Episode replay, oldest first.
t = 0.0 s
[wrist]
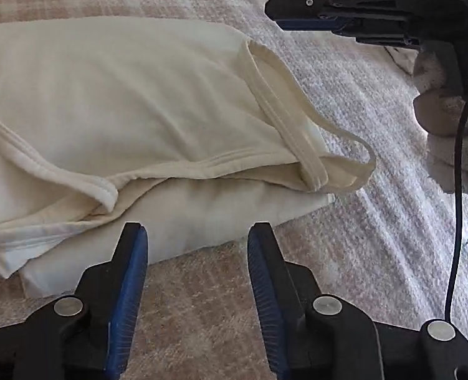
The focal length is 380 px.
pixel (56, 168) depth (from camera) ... 15.1cm
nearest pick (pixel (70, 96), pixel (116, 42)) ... pixel (70, 96)
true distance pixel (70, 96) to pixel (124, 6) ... 13.5cm
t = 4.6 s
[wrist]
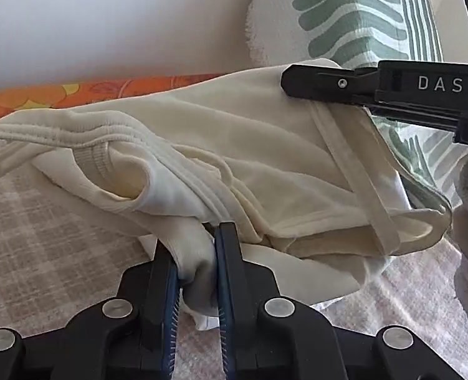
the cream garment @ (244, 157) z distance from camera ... 17.6cm
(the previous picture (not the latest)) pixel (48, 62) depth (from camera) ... 17.1cm
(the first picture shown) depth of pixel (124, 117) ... 17.8cm
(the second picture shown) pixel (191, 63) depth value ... 68.8cm
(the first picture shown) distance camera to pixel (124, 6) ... 26.2cm
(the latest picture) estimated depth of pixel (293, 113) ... 19.5cm
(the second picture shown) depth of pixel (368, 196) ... 18.2cm
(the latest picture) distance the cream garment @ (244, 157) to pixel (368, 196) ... 6.5cm
